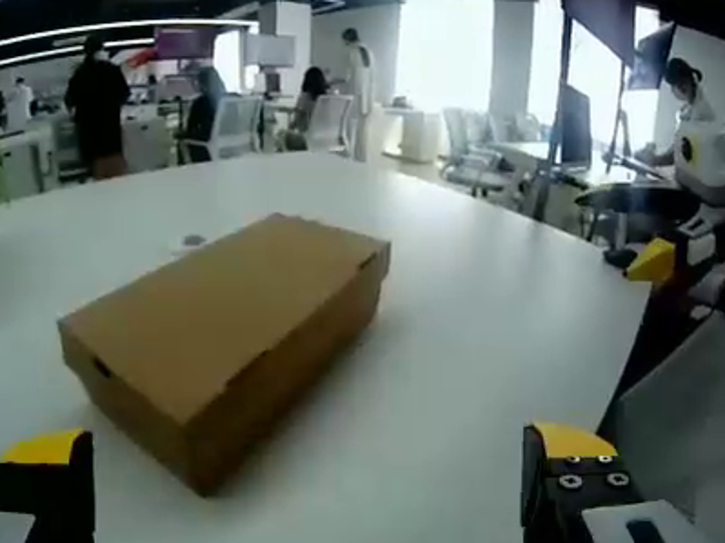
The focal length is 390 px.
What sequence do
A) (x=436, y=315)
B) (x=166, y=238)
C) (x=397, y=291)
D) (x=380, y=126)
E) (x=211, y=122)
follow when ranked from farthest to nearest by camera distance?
(x=380, y=126)
(x=211, y=122)
(x=166, y=238)
(x=397, y=291)
(x=436, y=315)

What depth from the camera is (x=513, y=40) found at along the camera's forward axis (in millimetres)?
4110

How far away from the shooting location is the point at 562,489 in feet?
0.24

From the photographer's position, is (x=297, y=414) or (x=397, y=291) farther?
(x=397, y=291)

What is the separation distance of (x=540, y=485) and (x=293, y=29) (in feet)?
22.45

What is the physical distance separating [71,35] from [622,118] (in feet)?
22.97

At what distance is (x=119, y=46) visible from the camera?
452.1 centimetres

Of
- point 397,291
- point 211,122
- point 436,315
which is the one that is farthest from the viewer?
point 211,122

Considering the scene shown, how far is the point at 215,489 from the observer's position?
22.7 cm

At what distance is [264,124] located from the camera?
3.12m

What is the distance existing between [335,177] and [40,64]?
20.998ft

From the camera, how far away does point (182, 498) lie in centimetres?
21.4

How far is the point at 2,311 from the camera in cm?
33.9

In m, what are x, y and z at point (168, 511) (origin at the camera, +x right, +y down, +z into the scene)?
(-0.127, 0.168, 0.202)

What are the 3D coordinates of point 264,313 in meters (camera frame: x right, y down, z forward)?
(-0.072, 0.031, 0.277)

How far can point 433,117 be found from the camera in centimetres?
464.7

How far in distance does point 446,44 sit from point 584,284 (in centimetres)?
530.9

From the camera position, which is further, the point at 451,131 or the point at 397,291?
the point at 451,131

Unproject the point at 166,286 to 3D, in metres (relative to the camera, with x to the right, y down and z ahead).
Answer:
(-0.163, 0.013, 0.291)

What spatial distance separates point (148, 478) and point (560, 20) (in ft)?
17.92

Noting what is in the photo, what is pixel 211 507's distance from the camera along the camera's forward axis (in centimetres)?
21.3

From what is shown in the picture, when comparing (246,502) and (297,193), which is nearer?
(246,502)

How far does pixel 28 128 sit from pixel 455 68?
5831 millimetres
